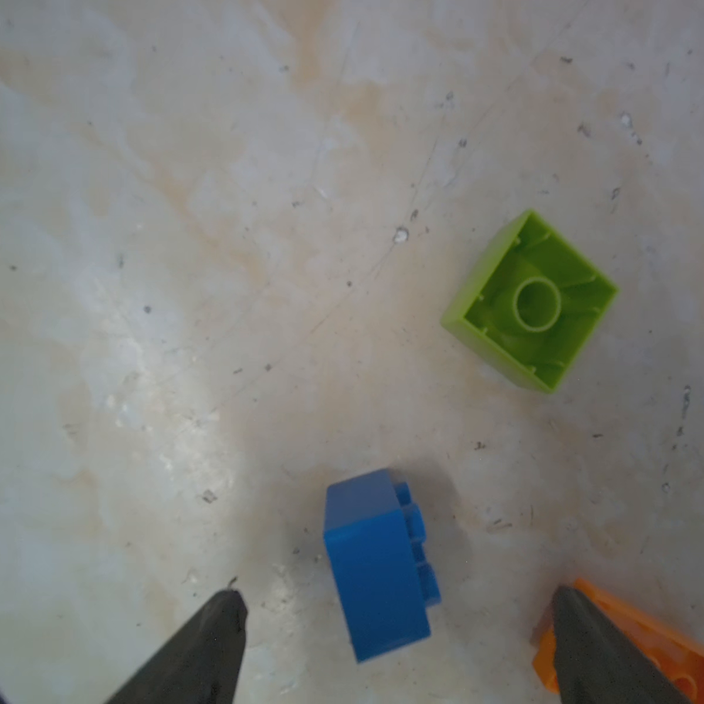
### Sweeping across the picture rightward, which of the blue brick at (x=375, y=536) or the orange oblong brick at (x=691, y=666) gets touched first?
The blue brick.

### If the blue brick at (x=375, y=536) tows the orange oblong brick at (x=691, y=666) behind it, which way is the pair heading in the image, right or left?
Left.

